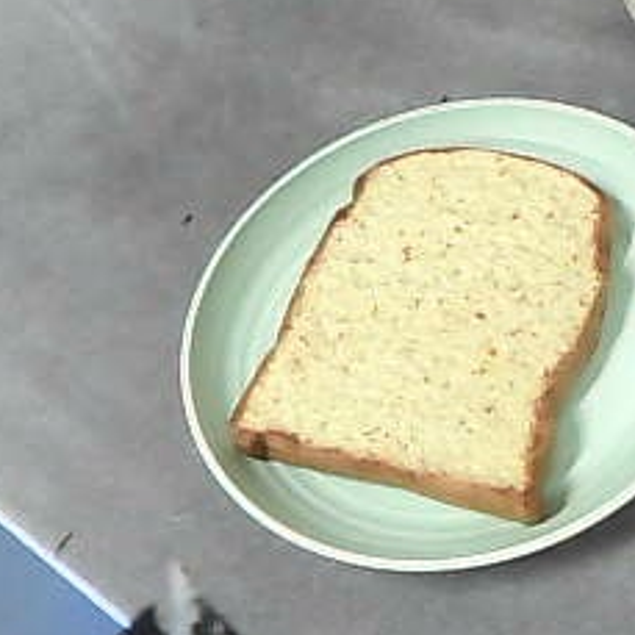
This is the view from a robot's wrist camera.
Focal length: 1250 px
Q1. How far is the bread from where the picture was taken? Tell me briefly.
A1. Approximately 44.8 cm.

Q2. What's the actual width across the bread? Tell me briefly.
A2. Close to 10.9 cm.

